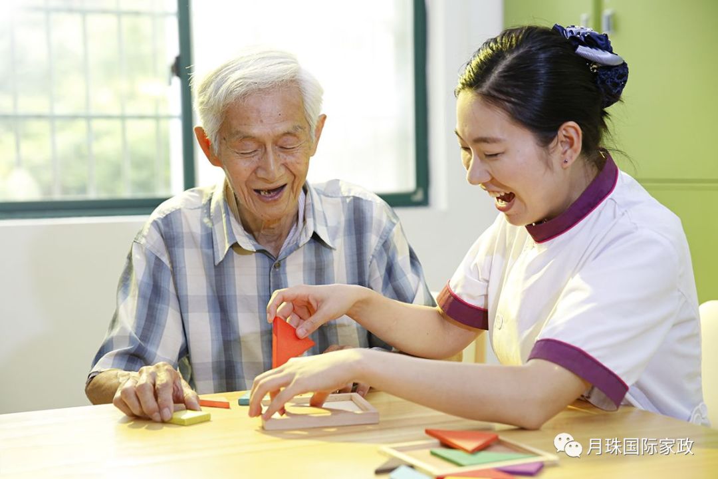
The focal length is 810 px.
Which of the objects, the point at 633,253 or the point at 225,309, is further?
the point at 225,309

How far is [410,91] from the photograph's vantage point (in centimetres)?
358

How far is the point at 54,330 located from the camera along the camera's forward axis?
118 inches

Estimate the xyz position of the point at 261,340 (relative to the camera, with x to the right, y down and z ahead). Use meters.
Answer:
(-0.23, 0.24, 1.95)

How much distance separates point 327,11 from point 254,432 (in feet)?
8.16

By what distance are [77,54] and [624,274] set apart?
2.47m

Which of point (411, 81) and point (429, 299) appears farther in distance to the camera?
point (411, 81)

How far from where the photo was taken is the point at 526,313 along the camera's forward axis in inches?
60.0

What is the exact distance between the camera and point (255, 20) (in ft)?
10.9

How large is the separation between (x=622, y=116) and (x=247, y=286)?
1.64 meters

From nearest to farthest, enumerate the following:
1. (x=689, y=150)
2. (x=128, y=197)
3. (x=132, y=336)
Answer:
1. (x=132, y=336)
2. (x=689, y=150)
3. (x=128, y=197)

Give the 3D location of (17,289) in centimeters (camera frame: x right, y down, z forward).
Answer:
(-124, 18, 294)

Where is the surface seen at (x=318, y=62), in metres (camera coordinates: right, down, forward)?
(-0.17, -0.75, 3.45)

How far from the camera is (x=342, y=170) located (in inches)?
139

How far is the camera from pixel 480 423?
1308mm

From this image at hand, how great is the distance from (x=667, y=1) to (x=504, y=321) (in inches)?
66.4

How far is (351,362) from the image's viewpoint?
128 cm

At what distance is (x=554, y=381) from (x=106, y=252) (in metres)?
2.19

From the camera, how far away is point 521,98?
1.42m

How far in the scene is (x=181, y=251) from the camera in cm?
195

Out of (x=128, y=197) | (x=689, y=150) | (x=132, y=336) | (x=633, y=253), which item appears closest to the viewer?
(x=633, y=253)

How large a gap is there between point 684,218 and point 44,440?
7.10 feet
